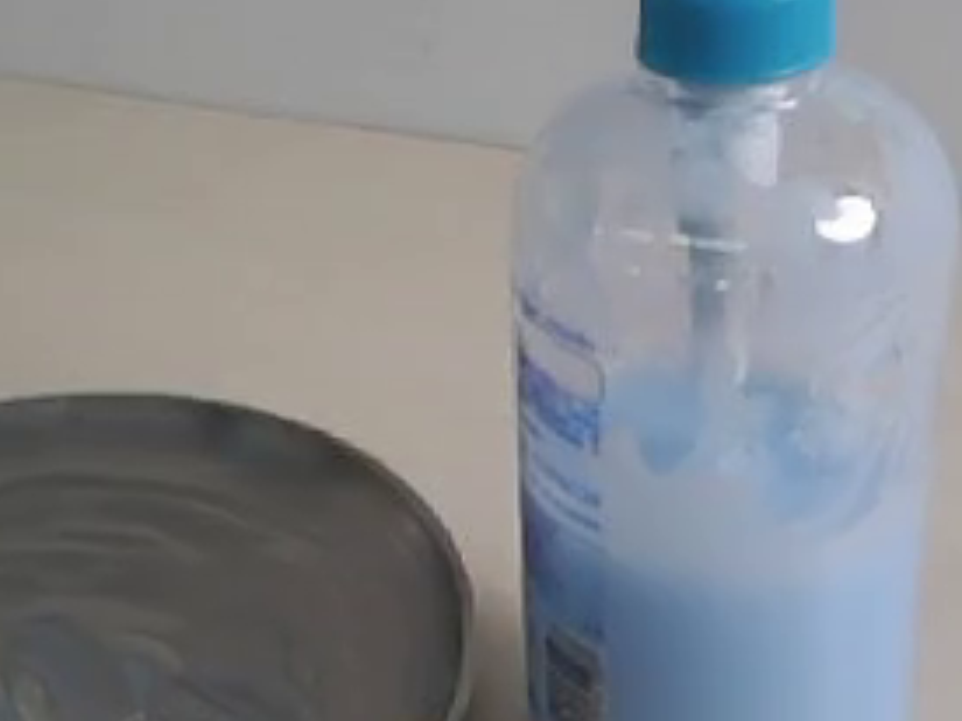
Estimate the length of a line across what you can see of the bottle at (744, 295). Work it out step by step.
True size ~ 8.3 cm
Edges: (515, 303), (952, 288)
Size in the image = sqrt((952 - 515)**2 + (303 - 288)**2) = 437 px
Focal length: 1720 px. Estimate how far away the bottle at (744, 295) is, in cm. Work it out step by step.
Depth = focal length * true size / size in the image = 1720 * 8.3 / 437 = 32.7 cm
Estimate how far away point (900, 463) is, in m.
0.339
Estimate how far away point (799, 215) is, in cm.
31.1
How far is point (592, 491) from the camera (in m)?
0.342
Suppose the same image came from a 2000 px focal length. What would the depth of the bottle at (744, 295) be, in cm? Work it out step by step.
Depth = focal length * true size / size in the image = 2000 * 8.3 / 437 = 38.0 cm
